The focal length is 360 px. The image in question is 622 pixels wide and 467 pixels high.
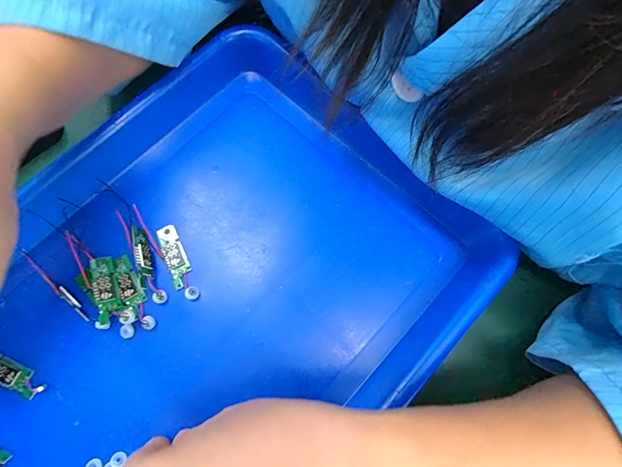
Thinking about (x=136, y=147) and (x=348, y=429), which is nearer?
(x=348, y=429)

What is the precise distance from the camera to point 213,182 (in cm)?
24.7

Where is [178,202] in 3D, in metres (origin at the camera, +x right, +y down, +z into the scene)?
(-0.090, -0.021, 0.243)

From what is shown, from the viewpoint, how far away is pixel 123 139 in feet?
0.79

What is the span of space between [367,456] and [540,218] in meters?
0.12

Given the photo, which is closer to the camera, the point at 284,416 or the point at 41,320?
the point at 284,416

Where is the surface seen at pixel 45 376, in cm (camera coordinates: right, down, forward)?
(-15.5, 8.4, 21.0)

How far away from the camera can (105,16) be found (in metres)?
0.19

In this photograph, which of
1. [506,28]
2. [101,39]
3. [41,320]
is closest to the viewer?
[506,28]

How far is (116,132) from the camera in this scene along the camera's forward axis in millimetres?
236

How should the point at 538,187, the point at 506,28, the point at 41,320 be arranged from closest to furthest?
the point at 506,28, the point at 538,187, the point at 41,320

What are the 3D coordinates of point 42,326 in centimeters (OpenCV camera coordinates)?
(-16.1, 5.6, 21.5)

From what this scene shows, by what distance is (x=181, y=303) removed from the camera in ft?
0.73

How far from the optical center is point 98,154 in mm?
235

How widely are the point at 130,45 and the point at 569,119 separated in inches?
8.65

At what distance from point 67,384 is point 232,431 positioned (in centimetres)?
13.7

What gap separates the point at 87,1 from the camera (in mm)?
185

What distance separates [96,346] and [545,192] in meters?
0.25

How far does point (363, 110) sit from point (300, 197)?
0.227 feet

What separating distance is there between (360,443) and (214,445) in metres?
0.05

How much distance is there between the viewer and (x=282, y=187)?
0.811 ft

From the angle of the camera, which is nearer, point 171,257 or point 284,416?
point 284,416

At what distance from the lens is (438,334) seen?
7.71 inches
